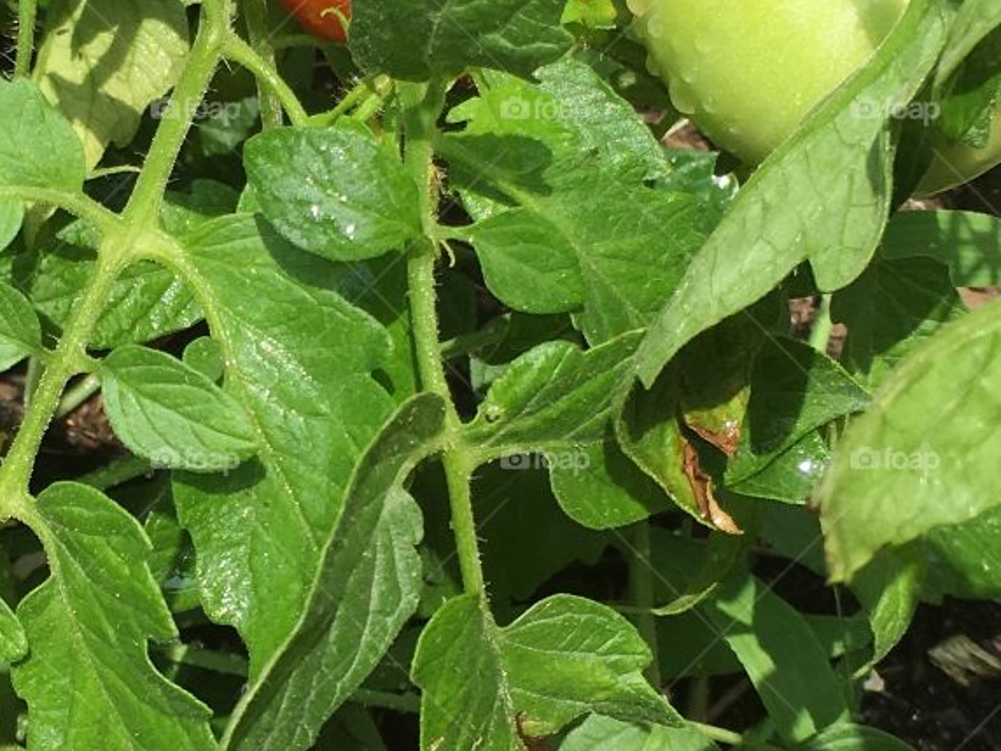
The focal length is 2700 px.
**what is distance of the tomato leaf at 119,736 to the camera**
approximately 41.8cm

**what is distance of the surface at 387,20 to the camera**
approximately 40.9cm

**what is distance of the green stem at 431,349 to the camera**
approximately 43.1cm

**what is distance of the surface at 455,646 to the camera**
approximately 42.0cm

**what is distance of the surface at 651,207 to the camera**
approximately 43.7cm

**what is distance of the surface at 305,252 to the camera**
approximately 43.2cm

